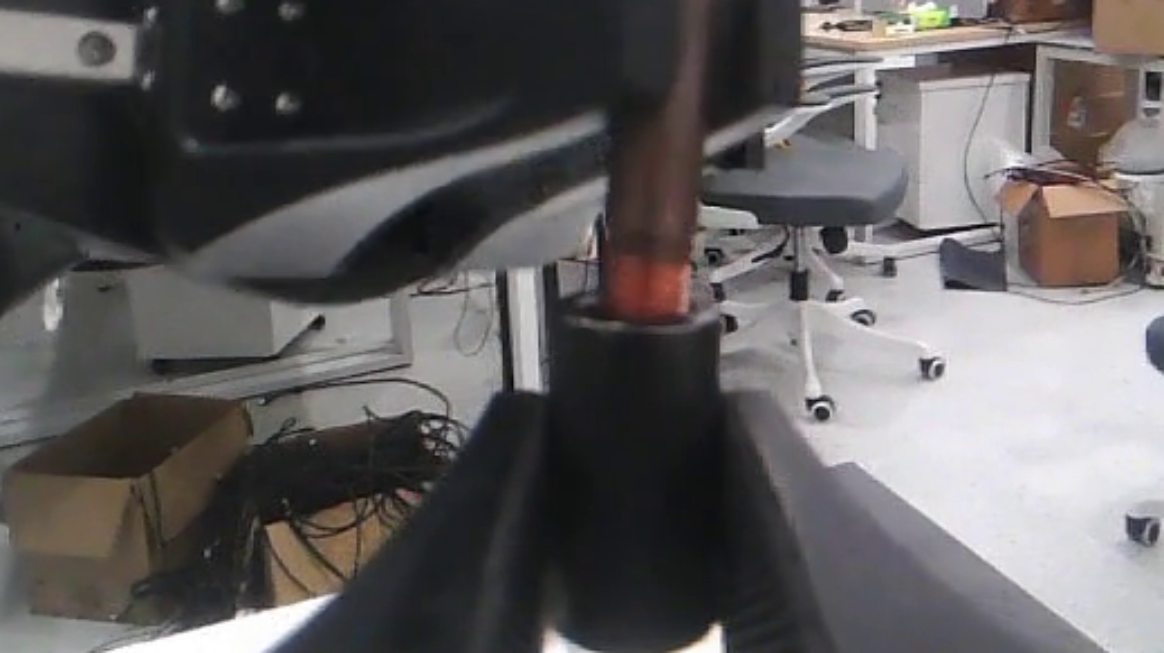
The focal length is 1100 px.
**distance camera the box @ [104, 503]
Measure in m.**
Depth: 1.778 m.

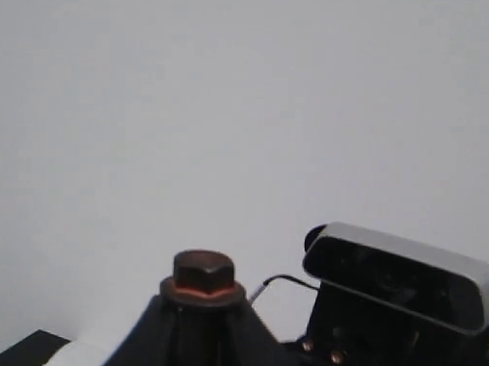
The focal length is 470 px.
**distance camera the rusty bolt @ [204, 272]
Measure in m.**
Depth: 0.106 m.

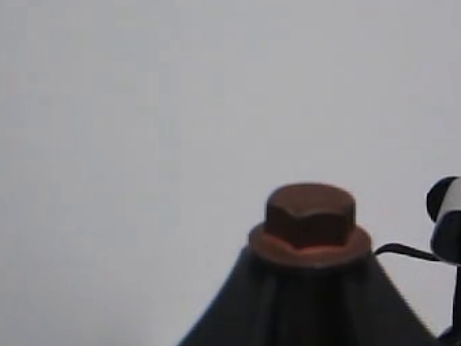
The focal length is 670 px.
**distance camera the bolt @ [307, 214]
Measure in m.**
Depth: 0.105 m.

